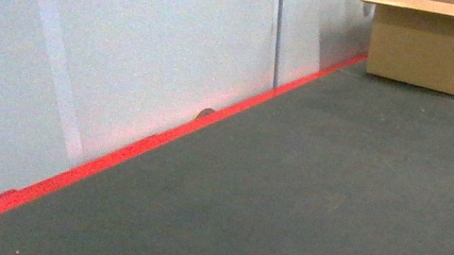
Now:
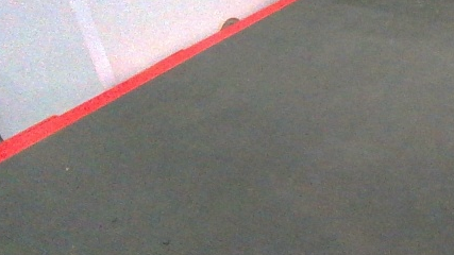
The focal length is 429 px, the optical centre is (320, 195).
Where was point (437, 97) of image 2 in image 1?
[391, 214]
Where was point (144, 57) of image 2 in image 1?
[116, 138]
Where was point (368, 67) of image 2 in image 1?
[331, 175]
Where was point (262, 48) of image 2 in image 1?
[233, 143]
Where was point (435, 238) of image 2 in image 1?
out of view
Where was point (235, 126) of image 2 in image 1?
[198, 223]
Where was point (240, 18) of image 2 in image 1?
[216, 110]
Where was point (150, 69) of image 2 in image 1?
[120, 150]
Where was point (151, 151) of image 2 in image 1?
[109, 241]
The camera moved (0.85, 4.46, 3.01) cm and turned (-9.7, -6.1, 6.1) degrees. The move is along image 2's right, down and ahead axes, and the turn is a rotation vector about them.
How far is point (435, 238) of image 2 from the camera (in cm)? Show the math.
In image 1: out of view, so can't triangulate
Depth by eye ≈ 39.6 cm
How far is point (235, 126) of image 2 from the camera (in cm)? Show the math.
In image 1: (198, 223)
Lens distortion: small
With the camera's turn undone = (198, 223) rotated by (9.7, 6.1, -6.1) degrees = (246, 161)
Parallax in y = 161 − 126 = 35 px
Pixels from centre = 161 − 195 = -34 px
Depth = (focal length × move down − pixels from centre × move ahead) / parallax = (429 × 4.46 − (-34) × 3.01) / 35 = (1913.34 − (-102.34)) / 35 = 2015.68 / 35 = 57.6 cm
